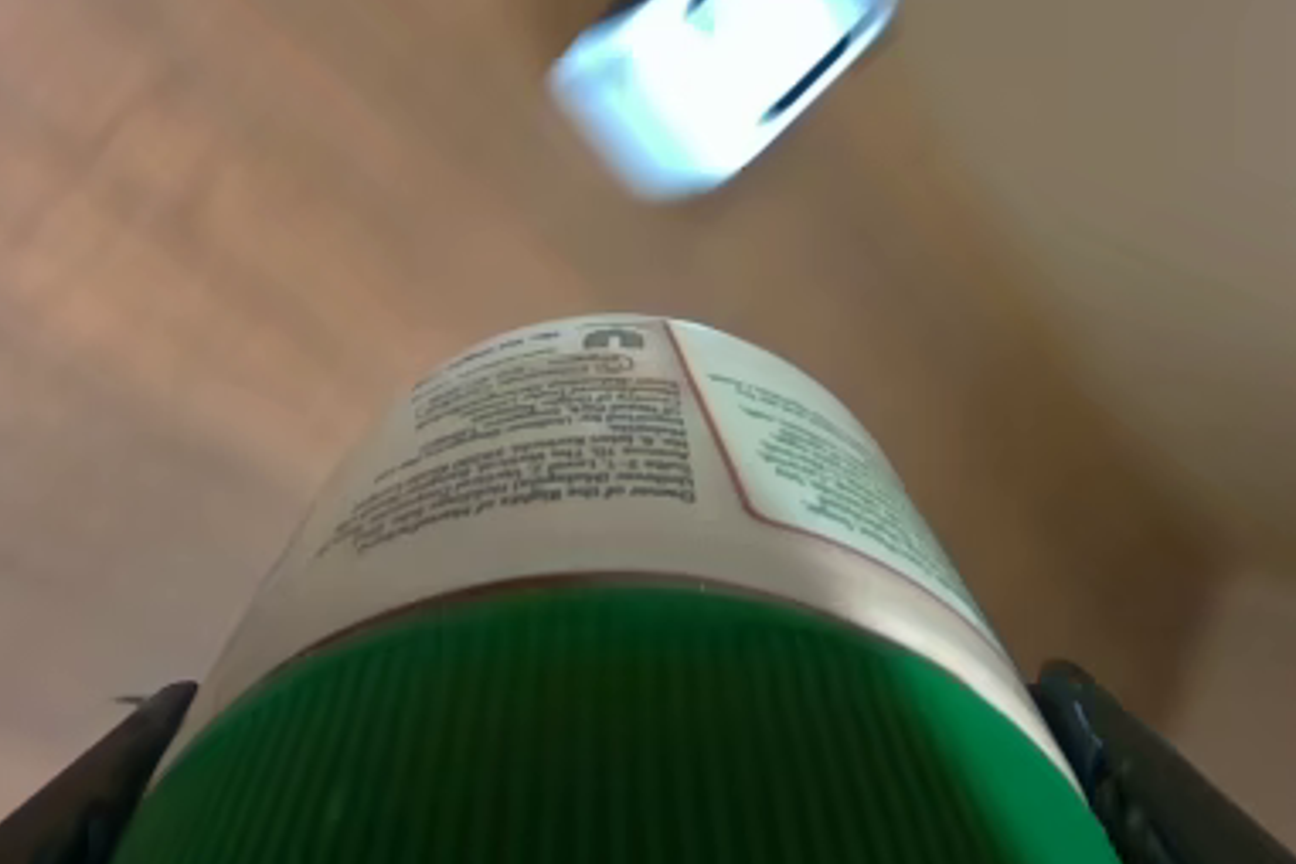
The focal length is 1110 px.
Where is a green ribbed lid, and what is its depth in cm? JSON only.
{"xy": [583, 767], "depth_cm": 5.9}
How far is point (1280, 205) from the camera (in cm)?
59.5
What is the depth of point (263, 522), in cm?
43.6
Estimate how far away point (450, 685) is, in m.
0.064
